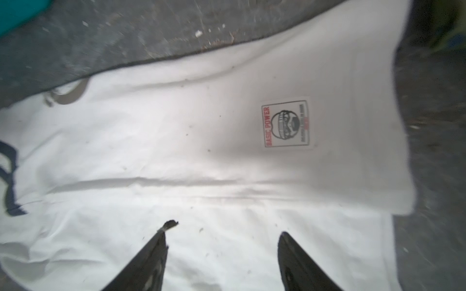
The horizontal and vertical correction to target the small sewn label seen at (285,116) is 5.5 cm right and 4.4 cm up.
